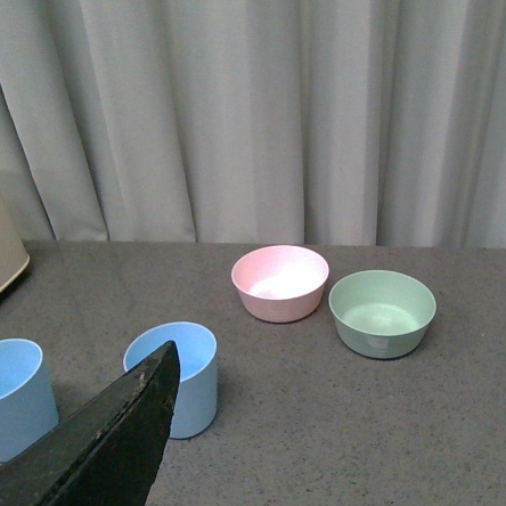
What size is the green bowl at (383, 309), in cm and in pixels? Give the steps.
True span: about 11.6 cm
Edges: (333, 314), (434, 314)
Apparent span = 434 - 333 = 101 px
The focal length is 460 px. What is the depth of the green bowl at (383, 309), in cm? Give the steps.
Depth = focal length * true span / apparent span = 460 * 11.6 / 101 = 52.8 cm
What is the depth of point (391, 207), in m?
0.720
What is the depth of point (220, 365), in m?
0.491
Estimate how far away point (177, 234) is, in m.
0.721
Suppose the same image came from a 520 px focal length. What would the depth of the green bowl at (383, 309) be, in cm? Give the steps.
Depth = focal length * true span / apparent span = 520 * 11.6 / 101 = 59.7 cm
